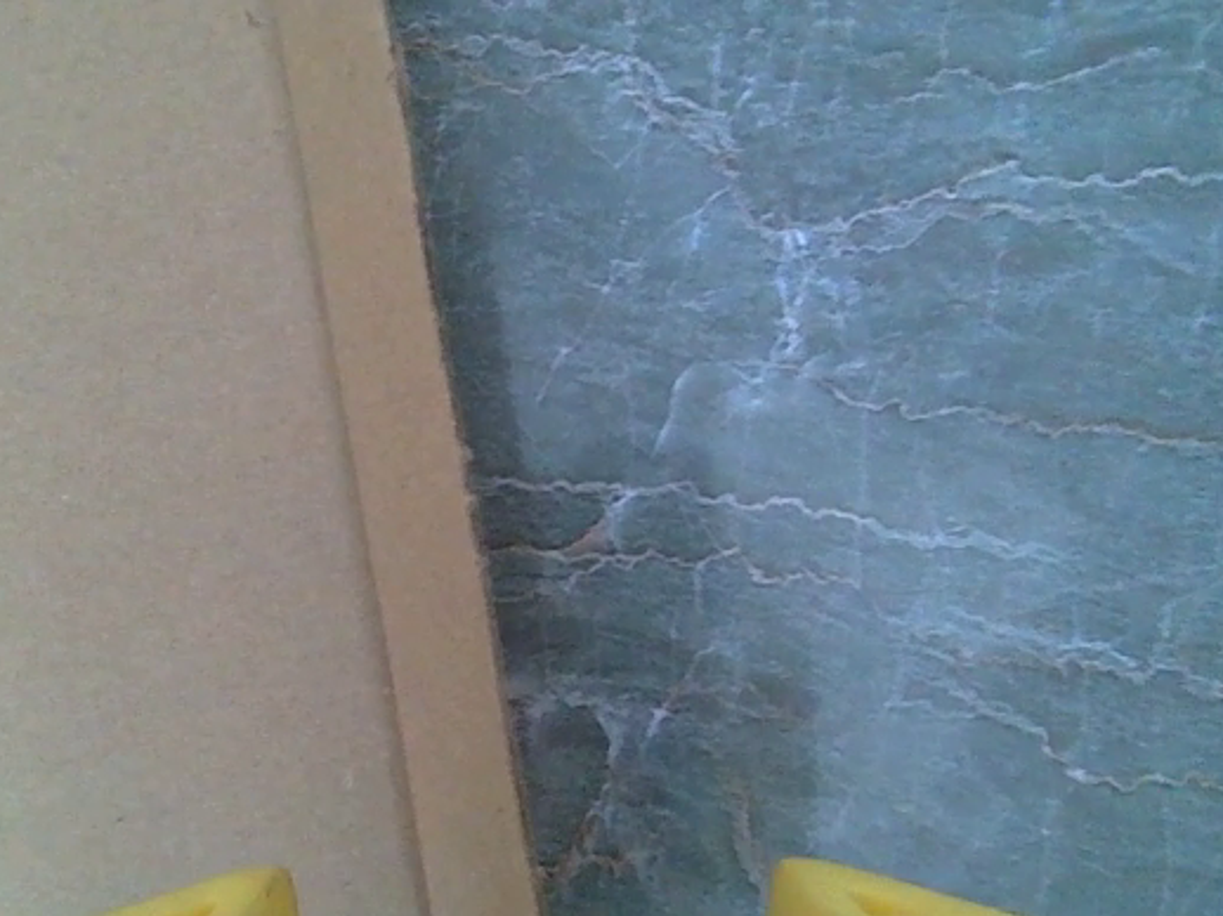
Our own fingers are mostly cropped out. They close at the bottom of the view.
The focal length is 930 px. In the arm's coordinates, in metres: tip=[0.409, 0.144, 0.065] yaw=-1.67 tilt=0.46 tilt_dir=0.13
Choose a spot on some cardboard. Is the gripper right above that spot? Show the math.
Cardboard: pixel (93, 648)
Going straight down, the gripper lands at: (560, 792)
Error right in the picture ≈ -0.072 m
Error up in the picture ≈ 0.021 m
Picture right, in the arm's axes = (cos(yaw), sin(yaw)) = (cos(-1.67), sin(-1.67)) = (-0.099, -0.995)
Picture up, in the arm's axes = (-sin(yaw), cos(yaw)) = (0.995, -0.099)
Move = error right × picture right + error up × picture up = -0.072 × (-0.099, -0.995) + 0.021 × (0.995, -0.099) = (0.028, 0.070) m
Goal = tip + move = (0.409, 0.144) + (0.028, 0.070) = (0.437, 0.214) m
Distance to move = √(0.028² + 0.070²) = 0.075 m
Lined up (within 0.02 m)? 0.075 ≥ 0.02, so no
